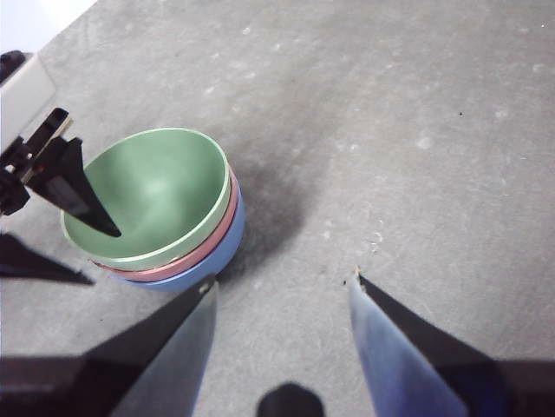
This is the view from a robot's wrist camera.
Moving straight along its axis, the tool tip reaches the level of the green bowl seen at (166, 186) after 28.6 cm.
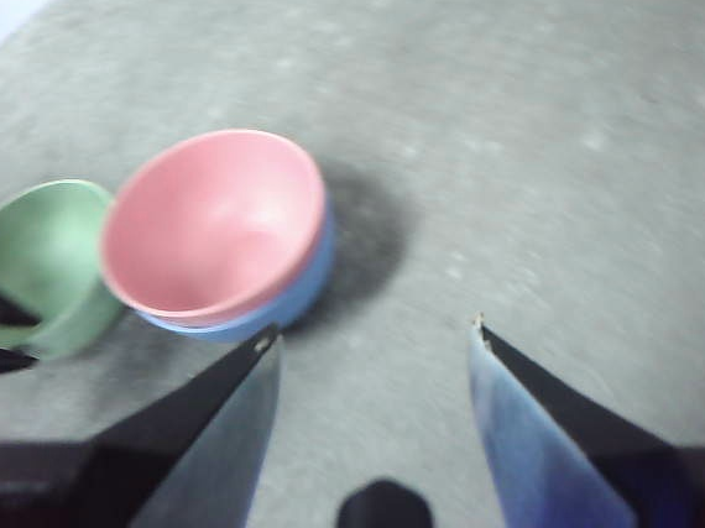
Moving straight along its axis, the tool tip reaches the level of the red bowl seen at (212, 225) after 28.8 cm.
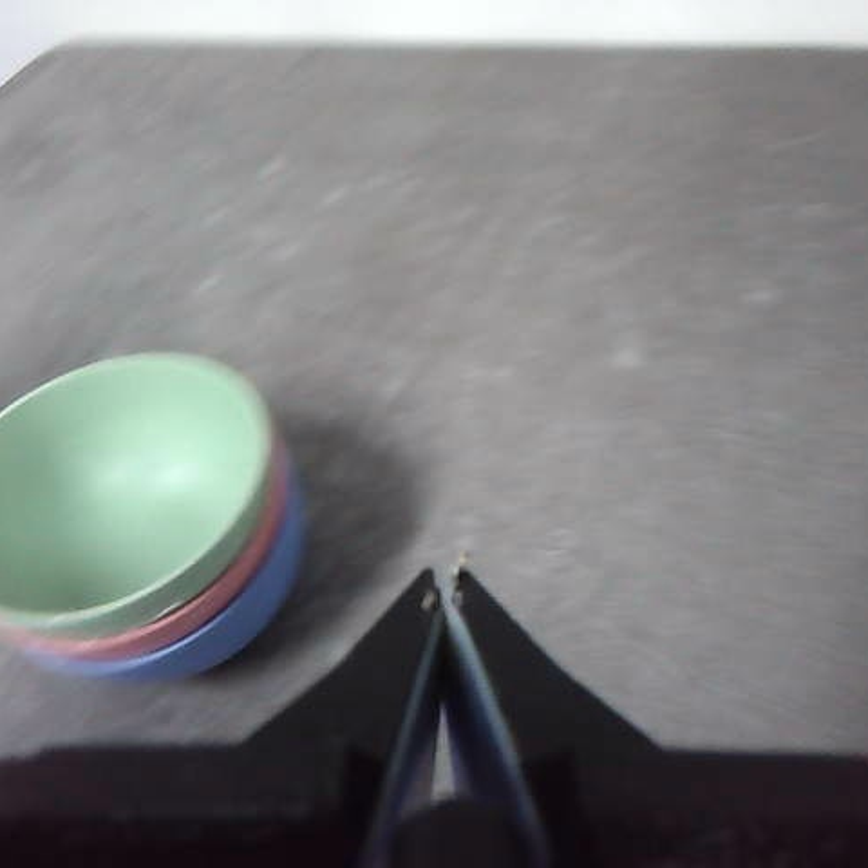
Moving straight along its axis, the tool tip reaches the level of the green bowl seen at (100, 481) after 28.2 cm.
